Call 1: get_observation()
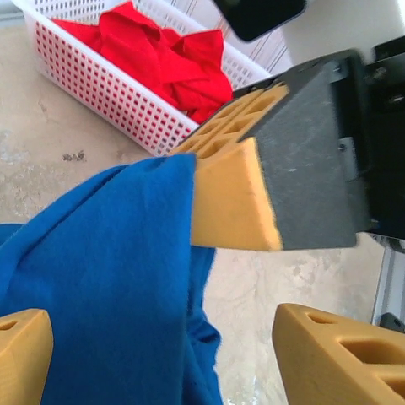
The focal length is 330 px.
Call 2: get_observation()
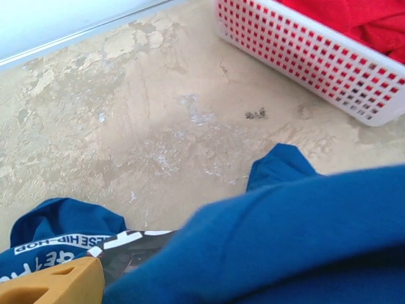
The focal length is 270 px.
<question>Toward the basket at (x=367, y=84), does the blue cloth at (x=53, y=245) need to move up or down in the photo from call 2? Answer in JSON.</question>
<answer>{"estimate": "up"}</answer>
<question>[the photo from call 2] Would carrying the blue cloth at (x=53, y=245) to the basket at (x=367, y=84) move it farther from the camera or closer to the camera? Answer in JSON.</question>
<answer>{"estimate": "farther"}</answer>
